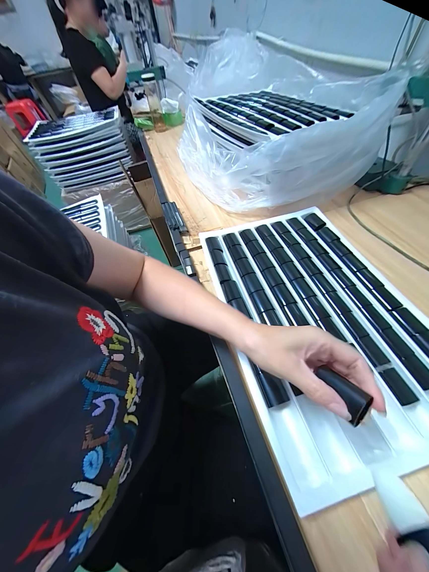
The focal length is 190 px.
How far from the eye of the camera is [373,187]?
0.58 m

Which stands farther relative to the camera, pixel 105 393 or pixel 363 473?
pixel 363 473

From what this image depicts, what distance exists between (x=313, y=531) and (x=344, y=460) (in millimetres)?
83

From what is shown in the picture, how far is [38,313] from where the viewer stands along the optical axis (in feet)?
0.54

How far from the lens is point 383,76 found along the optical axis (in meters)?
0.47

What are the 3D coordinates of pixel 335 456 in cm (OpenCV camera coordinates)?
(15.8, 22.3, 25.0)

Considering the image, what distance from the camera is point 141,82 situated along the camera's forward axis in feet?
3.06

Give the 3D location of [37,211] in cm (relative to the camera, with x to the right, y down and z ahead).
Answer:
(-17.1, -7.2, 18.5)

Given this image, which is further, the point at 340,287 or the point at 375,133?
the point at 375,133

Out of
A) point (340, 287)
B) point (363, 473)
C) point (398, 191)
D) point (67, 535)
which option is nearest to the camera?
point (67, 535)

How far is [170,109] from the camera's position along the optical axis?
103.9 centimetres

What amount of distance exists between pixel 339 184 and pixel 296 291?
1.200ft

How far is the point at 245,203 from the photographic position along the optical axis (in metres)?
0.53

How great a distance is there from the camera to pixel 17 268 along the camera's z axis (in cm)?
16.1

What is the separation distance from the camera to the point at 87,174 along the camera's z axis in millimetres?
1214

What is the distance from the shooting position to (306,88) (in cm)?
65.6

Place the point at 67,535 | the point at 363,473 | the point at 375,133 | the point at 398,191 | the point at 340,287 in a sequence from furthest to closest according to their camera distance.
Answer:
the point at 398,191
the point at 375,133
the point at 340,287
the point at 363,473
the point at 67,535

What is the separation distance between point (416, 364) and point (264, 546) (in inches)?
15.19

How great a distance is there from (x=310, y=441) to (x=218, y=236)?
1.409 ft

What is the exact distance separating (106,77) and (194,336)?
5.558 ft

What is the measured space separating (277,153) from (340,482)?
56.9cm

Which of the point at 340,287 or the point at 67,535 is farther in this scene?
the point at 340,287

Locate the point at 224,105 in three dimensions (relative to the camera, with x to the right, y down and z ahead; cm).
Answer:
(3.4, -58.8, 62.4)
